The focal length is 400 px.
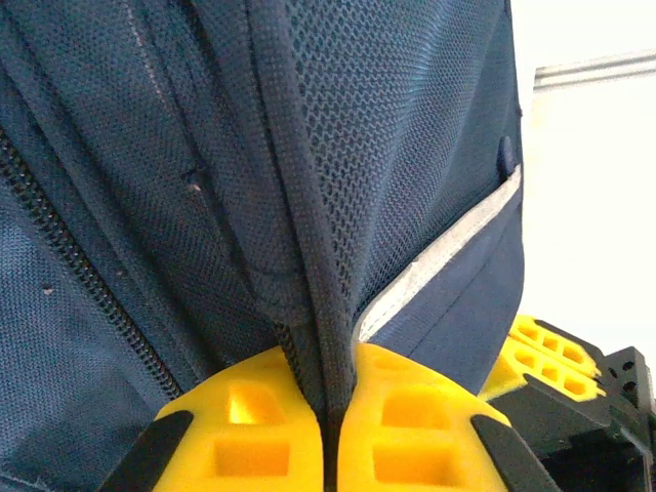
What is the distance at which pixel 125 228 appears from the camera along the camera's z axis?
0.087 m

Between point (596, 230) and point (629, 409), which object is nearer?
point (629, 409)

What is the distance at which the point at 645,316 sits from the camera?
59.8 centimetres

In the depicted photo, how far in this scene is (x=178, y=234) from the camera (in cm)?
8.5

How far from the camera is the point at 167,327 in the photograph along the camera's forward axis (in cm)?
9.3

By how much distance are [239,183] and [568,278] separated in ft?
2.418

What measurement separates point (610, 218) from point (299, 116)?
2.455ft

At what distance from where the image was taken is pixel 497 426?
0.061 m

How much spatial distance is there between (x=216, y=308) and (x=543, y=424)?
0.175 m

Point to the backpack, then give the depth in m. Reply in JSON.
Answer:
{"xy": [154, 154], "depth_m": 0.076}

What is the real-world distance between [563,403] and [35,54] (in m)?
0.220

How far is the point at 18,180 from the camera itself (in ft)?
0.252

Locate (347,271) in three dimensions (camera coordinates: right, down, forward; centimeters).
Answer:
(0.4, 0.5, 7.4)

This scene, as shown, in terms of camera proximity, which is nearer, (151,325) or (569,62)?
(151,325)

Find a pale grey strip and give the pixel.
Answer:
(441, 261)

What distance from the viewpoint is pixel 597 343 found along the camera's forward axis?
62.9 centimetres

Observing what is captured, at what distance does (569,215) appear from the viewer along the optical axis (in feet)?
2.245

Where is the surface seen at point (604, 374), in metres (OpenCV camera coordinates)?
(0.143, 0.067, 0.204)

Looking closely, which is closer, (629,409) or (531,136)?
(629,409)
